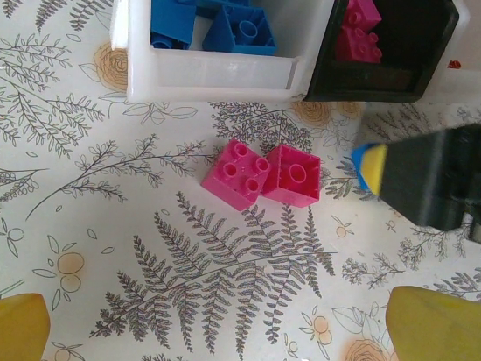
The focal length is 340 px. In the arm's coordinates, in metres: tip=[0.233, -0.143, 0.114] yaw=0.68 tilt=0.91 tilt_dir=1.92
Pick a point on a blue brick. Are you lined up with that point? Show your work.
Blue brick: pixel (239, 31)
Going straight down, the gripper lands at: (144, 315)
Gap right in the picture: about 0.041 m
Gap up in the picture: about 0.165 m
Picture right, in the arm's axes = (cos(yaw), sin(yaw)) = (cos(0.68), sin(0.68)) = (0.778, 0.629)
Picture up, in the arm's axes = (-sin(yaw), cos(yaw)) = (-0.629, 0.778)
Move = gap right * picture right + gap up * picture up = 0.041 * (0.778, 0.629) + 0.165 * (-0.629, 0.778) = (-0.072, 0.154) m
Target = tip + move = (0.233, -0.143) + (-0.072, 0.154) = (0.161, 0.011) m
Length of the move = sqrt((-0.072)^2 + 0.154^2) = 0.170 m
Lined up (within 0.02 m)? 0.170 >= 0.02, so no
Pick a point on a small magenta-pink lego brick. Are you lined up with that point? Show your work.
Small magenta-pink lego brick: pixel (239, 173)
Going straight down, the gripper lands at: (144, 315)
Gap right in the picture: about 0.049 m
Gap up in the picture: about 0.079 m
Picture right, in the arm's axes = (cos(yaw), sin(yaw)) = (cos(0.68), sin(0.68)) = (0.778, 0.629)
Picture up, in the arm's axes = (-sin(yaw), cos(yaw)) = (-0.629, 0.778)
Move = gap right * picture right + gap up * picture up = 0.049 * (0.778, 0.629) + 0.079 * (-0.629, 0.778) = (-0.012, 0.092) m
Target = tip + move = (0.233, -0.143) + (-0.012, 0.092) = (0.221, -0.051) m
Length of the move = sqrt((-0.012)^2 + 0.092^2) = 0.093 m
Lined up (within 0.02 m)? 0.093 >= 0.02, so no
